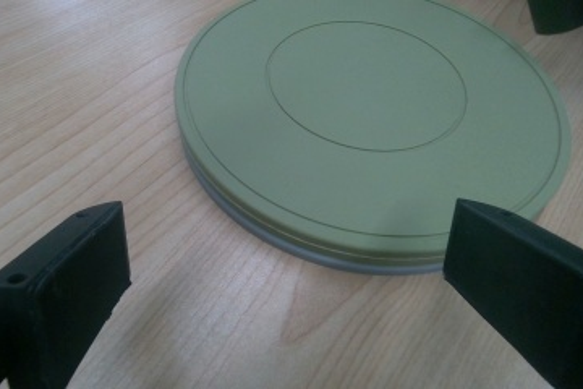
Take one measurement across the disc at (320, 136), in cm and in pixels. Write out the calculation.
Real span ≈ 14.7 cm
Endpoints: (182, 136), (569, 136)
Apparent span = 569 - 182 = 387 px
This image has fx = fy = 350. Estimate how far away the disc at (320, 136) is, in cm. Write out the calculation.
Distance = focal length · real span / apparent span = 350 · 14.7 / 387 = 13.3 cm
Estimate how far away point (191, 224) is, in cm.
12.9
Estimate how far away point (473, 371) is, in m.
0.103
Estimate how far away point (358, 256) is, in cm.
11.2
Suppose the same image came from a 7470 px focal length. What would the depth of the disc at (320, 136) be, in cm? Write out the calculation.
Distance = focal length · real span / apparent span = 7470 · 14.7 / 387 = 283.7 cm
